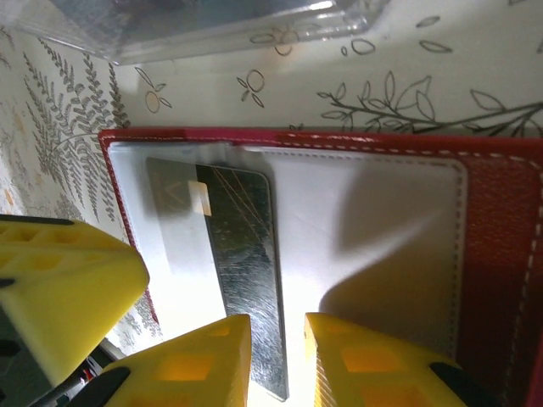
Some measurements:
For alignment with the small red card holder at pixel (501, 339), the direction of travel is right.
